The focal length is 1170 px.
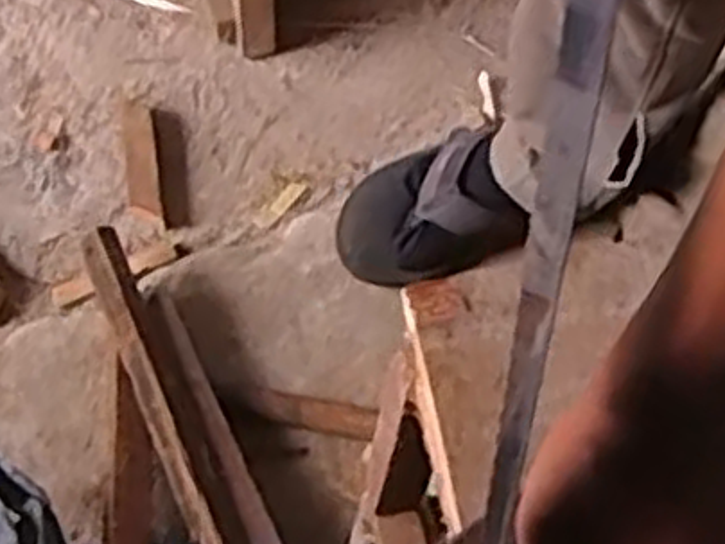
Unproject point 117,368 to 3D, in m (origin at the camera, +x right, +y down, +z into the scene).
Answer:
(-0.195, 0.077, 0.917)

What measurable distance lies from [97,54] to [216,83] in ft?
0.386

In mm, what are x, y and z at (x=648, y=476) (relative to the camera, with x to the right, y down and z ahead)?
(106, 76, 439)

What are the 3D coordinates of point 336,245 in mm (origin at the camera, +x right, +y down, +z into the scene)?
(-23, -22, 998)

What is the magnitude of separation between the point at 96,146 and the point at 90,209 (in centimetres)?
6.5

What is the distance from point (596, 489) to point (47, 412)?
595 mm

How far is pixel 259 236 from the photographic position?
3.399ft

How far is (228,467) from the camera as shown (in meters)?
0.873

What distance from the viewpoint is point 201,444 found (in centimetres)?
87.3

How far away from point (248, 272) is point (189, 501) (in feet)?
0.761

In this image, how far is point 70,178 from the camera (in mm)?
1070

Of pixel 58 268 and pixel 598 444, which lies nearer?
pixel 598 444

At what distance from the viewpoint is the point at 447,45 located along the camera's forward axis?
3.807 feet

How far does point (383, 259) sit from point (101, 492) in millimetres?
293

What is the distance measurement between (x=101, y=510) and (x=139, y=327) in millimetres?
145

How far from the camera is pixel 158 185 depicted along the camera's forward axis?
1037 millimetres

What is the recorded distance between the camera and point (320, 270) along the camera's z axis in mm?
1005

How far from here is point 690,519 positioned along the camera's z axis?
1.434 feet

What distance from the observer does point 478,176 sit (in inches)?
38.49
